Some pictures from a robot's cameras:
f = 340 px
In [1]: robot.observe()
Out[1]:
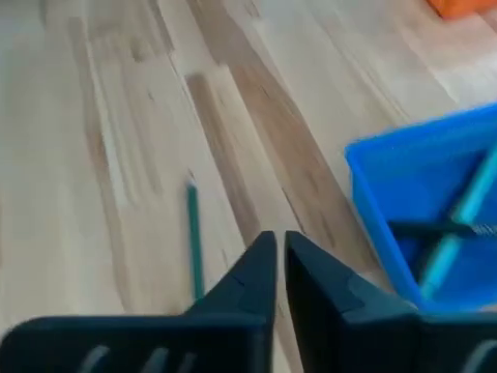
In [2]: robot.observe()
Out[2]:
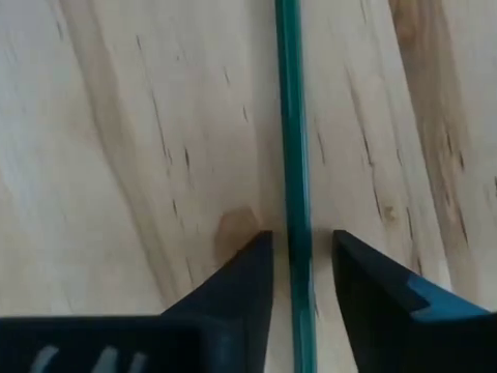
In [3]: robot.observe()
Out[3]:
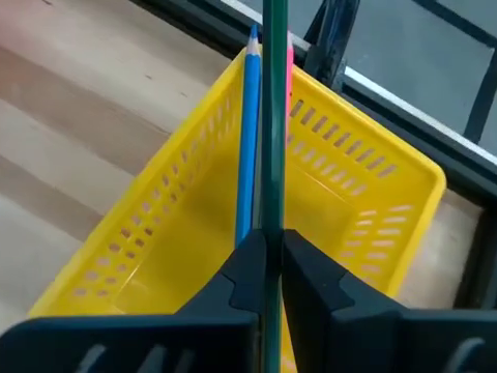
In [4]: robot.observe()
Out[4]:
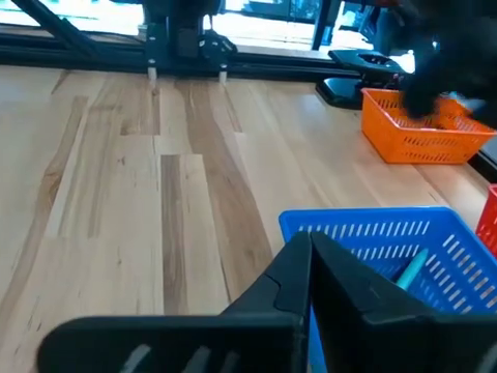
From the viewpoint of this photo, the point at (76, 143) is 369 mm away.
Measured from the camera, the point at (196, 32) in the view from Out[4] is 522 mm away.
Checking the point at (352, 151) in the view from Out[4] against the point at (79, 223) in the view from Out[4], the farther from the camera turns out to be the point at (352, 151) in the view from Out[4].
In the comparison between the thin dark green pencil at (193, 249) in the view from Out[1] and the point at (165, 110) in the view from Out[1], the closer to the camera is the thin dark green pencil at (193, 249) in the view from Out[1].
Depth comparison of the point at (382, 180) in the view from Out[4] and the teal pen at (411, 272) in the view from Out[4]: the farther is the point at (382, 180) in the view from Out[4].
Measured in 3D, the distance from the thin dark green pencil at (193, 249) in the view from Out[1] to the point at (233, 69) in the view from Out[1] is 182 mm.
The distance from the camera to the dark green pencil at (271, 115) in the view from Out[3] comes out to 102 mm.
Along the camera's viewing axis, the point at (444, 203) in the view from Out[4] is 365 mm out.
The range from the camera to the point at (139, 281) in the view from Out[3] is 176 mm.
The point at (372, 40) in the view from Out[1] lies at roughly 337 mm from the camera.
